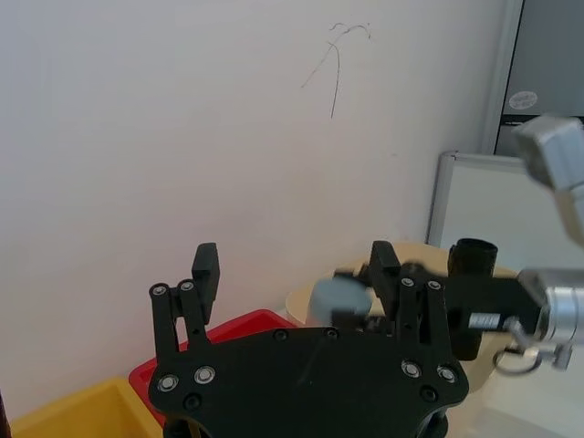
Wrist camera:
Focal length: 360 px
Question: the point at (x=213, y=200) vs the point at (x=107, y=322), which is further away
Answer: The point at (x=213, y=200)

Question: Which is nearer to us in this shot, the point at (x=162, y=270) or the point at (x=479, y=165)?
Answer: The point at (x=162, y=270)

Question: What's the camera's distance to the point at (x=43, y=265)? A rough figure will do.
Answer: 31 cm

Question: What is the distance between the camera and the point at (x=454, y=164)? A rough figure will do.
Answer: 89 cm

